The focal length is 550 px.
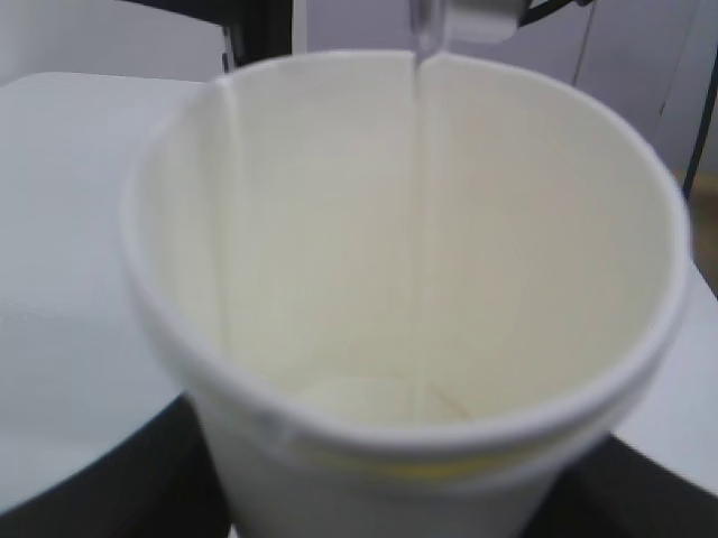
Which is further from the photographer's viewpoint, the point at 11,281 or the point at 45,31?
the point at 45,31

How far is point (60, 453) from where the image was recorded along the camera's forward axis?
200 millimetres

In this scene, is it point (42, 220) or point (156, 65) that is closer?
point (42, 220)

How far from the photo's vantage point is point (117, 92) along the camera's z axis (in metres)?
0.506

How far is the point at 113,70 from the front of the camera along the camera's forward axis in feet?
1.934

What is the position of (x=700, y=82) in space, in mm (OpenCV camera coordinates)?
(630, -311, 1028)

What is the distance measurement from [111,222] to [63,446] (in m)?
0.158

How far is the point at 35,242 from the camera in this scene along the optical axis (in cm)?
30.7

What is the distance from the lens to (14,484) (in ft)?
0.622

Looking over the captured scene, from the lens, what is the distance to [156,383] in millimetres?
228

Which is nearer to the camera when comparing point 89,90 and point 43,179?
point 43,179

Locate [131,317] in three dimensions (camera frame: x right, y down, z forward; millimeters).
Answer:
(-107, 31, 260)

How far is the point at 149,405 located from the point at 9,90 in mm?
422

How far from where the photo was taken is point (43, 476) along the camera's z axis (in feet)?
0.632

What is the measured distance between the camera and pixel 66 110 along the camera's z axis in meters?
0.467

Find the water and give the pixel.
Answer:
(424, 201)

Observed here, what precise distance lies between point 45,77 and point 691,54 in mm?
1030

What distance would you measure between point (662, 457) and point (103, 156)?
38.1cm
